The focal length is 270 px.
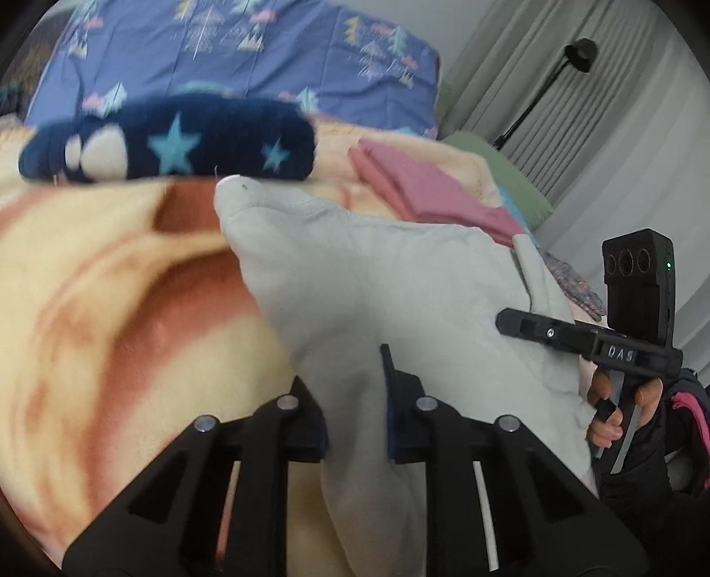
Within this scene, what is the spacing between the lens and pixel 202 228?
0.510 feet

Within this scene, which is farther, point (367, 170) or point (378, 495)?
point (367, 170)

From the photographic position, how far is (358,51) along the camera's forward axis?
698mm

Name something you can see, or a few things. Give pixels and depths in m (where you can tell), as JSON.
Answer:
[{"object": "plush blanket", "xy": [111, 310]}, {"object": "smooth blue sheet", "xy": [275, 57], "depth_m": 0.587}, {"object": "grey garment", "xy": [377, 283], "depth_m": 0.159}]

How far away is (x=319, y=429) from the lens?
70mm

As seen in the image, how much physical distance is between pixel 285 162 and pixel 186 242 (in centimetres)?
12.1

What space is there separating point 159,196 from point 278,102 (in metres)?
0.129

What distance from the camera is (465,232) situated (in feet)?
0.658

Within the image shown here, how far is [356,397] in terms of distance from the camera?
85 millimetres

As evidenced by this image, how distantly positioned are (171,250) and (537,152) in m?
1.230

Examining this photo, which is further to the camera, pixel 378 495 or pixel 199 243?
pixel 199 243

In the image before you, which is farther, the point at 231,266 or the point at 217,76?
the point at 217,76

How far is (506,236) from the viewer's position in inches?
11.52

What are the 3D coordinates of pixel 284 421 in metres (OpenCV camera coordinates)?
(-0.021, 0.040, 0.070)

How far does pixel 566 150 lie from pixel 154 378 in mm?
1252

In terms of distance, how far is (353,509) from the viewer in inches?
2.58

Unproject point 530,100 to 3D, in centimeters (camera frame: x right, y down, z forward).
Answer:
(77.3, -81.2, 81.3)

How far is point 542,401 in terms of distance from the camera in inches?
5.18
